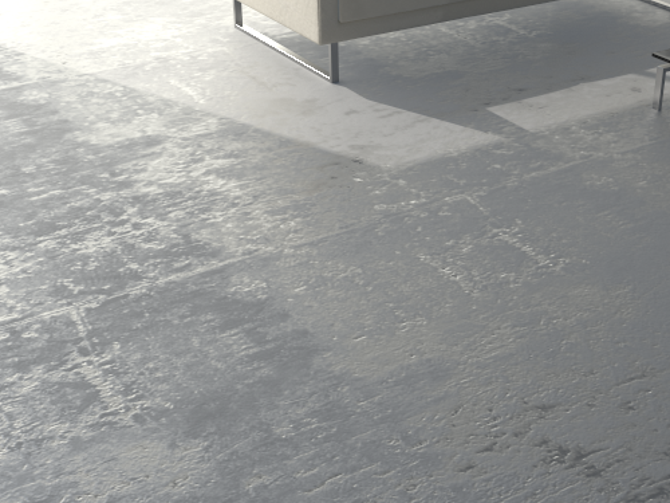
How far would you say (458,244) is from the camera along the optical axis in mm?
3246

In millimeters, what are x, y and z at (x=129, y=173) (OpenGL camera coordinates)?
(-617, 233, -3690)

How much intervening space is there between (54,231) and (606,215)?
155cm

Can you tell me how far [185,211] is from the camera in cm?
345

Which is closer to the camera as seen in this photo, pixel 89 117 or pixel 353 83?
pixel 89 117

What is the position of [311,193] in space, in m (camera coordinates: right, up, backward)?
(-0.07, 0.17, -3.55)

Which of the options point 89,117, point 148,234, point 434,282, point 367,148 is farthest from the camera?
point 89,117

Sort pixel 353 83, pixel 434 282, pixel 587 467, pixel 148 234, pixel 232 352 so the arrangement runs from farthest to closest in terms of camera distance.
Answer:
1. pixel 353 83
2. pixel 148 234
3. pixel 434 282
4. pixel 232 352
5. pixel 587 467

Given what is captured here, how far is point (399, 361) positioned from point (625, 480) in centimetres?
63

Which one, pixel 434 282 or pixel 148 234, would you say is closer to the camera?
pixel 434 282

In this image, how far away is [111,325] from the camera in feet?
9.56

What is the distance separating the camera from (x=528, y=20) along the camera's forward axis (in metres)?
5.03

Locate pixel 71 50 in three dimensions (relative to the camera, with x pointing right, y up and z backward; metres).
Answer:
(-1.00, 0.77, -4.71)

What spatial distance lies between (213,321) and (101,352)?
0.28m

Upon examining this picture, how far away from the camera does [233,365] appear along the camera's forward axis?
2.74 metres

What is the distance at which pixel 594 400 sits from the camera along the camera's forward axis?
8.47ft

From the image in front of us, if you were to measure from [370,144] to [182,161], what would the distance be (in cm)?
60

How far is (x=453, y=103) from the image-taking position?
13.7ft

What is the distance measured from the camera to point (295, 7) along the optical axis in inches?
171

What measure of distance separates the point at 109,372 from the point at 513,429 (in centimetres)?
92

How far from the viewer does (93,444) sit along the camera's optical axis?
8.19 feet

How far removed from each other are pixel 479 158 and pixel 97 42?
1.80 metres

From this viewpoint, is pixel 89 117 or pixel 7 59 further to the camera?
pixel 7 59
